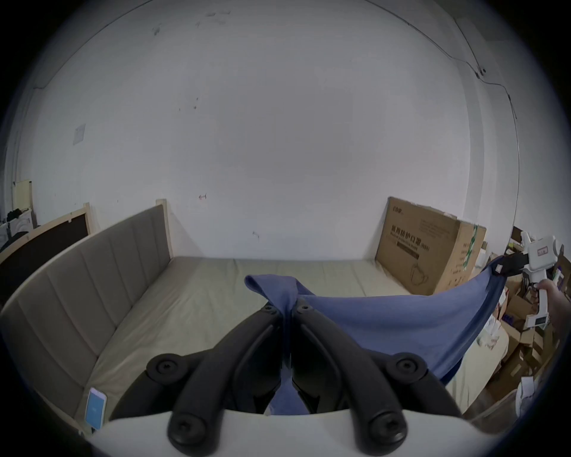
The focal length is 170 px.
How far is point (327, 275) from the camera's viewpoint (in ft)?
3.33

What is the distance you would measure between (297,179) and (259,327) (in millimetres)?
905

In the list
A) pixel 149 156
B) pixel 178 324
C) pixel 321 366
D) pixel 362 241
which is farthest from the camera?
pixel 362 241

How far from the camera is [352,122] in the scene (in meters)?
0.82

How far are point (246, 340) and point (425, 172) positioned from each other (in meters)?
1.46

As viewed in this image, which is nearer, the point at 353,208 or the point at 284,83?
the point at 284,83

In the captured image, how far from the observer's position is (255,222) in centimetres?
96.8

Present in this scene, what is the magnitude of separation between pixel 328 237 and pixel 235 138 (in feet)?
2.64

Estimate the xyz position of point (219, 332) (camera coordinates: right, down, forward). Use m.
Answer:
(-0.254, 0.398, 0.543)

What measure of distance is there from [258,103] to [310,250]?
92.7 cm

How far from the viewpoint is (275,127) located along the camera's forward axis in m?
0.81

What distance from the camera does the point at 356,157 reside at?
899 millimetres

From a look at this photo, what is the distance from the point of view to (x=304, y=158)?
0.88m

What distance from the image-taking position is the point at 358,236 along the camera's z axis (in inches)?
42.37

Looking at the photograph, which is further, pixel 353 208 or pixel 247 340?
pixel 353 208

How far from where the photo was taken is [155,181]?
2.658 ft

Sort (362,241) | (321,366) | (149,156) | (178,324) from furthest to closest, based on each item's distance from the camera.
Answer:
1. (362,241)
2. (149,156)
3. (178,324)
4. (321,366)

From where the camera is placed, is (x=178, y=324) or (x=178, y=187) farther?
(x=178, y=187)

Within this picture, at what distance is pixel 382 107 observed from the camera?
78.3 centimetres

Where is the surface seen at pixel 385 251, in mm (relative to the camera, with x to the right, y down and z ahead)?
(731, 166, 1097)

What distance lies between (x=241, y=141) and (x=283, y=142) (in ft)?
0.74

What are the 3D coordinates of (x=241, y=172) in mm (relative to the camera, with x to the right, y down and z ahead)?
(-244, -308, 868)

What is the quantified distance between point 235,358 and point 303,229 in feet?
3.19
